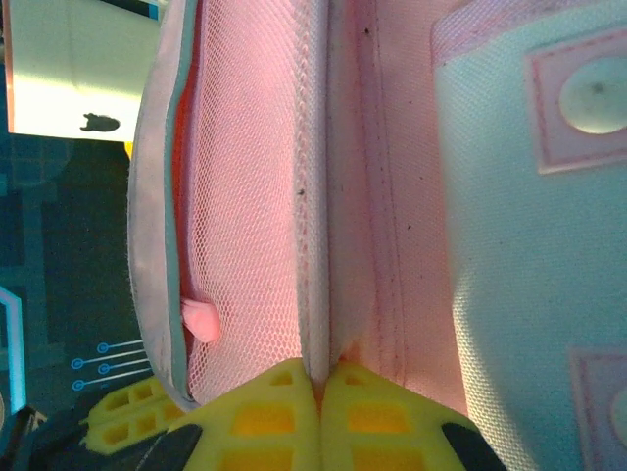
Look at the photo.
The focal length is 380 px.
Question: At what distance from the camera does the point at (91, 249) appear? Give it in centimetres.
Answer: 65.4 cm

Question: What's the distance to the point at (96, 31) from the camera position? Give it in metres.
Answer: 0.407 m

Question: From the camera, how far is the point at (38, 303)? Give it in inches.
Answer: 24.0 in

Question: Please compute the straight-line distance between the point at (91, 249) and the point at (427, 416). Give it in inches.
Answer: 28.1 in

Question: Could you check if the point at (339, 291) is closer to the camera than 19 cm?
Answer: yes

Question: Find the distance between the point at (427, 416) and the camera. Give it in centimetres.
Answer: 6.5 cm

